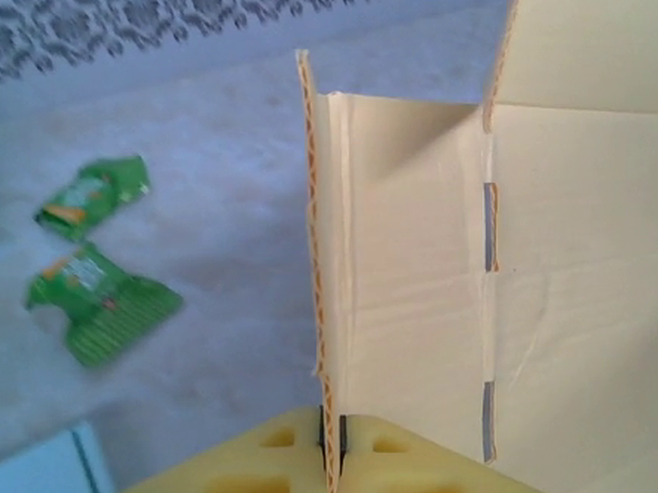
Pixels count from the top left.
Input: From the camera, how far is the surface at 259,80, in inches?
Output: 21.5 inches
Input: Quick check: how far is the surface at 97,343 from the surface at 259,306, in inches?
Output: 3.7 inches
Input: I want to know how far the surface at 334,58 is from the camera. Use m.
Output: 0.580 metres
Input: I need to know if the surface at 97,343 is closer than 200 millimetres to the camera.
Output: No
